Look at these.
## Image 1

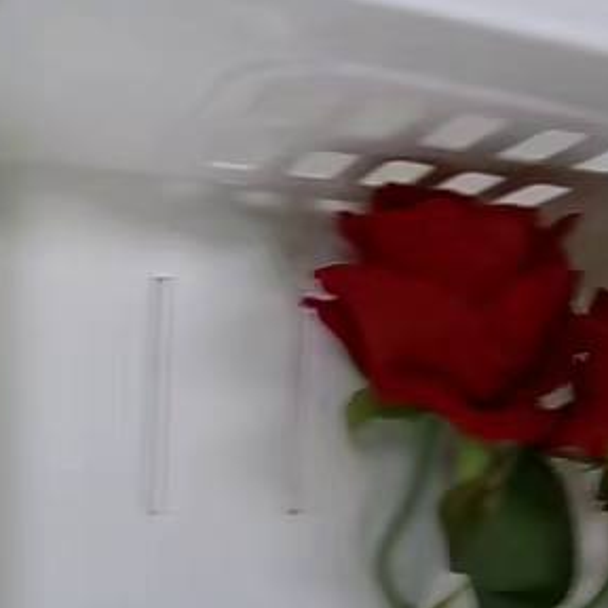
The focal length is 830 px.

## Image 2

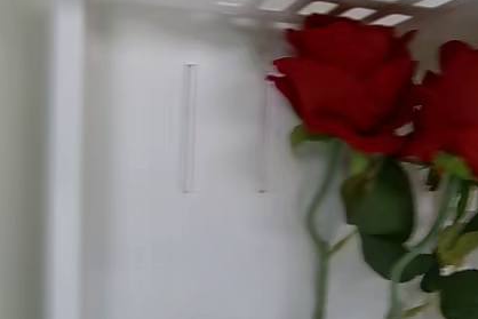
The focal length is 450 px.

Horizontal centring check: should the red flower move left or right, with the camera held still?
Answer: left
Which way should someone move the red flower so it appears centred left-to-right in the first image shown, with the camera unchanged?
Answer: left
